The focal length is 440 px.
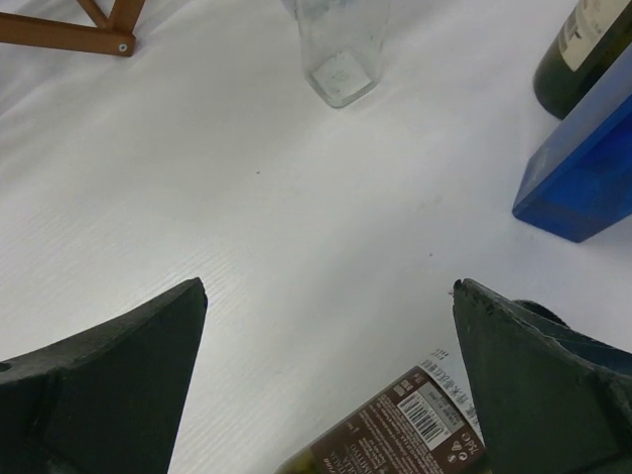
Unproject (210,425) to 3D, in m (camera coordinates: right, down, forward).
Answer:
(-0.072, 0.128, 0.297)

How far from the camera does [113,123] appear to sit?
0.38 m

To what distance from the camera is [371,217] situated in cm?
34.3

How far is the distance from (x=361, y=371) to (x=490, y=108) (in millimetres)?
249

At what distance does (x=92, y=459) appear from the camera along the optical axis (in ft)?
0.27

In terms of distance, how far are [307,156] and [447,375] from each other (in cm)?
20.5

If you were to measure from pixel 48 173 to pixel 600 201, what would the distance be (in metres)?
0.42

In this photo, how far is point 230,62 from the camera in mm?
398

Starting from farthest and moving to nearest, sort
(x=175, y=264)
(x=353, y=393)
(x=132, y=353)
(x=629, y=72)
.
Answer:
(x=175, y=264) → (x=353, y=393) → (x=629, y=72) → (x=132, y=353)

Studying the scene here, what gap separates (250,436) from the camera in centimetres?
29.4

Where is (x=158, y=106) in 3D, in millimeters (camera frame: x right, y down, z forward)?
(-137, -114, 385)

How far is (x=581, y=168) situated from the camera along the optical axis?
258 mm

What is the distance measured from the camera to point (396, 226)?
0.34 metres

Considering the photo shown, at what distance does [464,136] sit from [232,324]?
24.3 centimetres

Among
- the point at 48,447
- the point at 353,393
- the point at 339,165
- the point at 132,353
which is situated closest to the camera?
the point at 48,447

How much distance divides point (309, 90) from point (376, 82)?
0.196ft

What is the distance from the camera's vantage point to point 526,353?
9.2 centimetres

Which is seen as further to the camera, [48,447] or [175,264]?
[175,264]

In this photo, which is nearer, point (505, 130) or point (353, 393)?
point (353, 393)

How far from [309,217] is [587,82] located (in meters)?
0.23

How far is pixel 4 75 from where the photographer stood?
0.40 meters

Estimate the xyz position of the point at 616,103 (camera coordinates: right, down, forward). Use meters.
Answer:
(0.156, -0.069, 0.219)

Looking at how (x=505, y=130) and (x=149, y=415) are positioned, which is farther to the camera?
(x=505, y=130)
